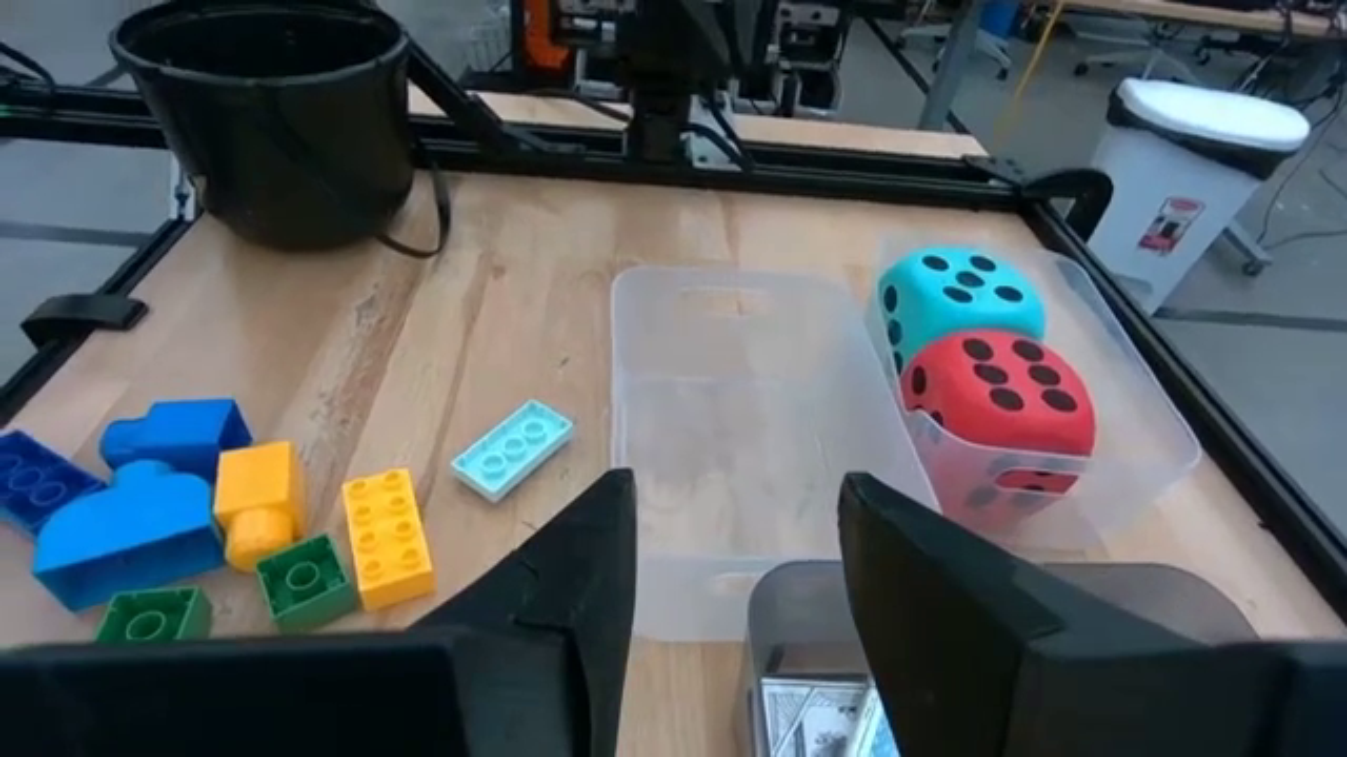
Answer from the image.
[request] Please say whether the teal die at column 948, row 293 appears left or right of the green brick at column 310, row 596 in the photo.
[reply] right
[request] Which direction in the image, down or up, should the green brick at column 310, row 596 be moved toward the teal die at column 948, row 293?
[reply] up
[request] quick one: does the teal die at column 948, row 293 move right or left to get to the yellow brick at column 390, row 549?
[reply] left
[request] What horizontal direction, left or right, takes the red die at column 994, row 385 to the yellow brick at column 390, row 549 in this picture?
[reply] left
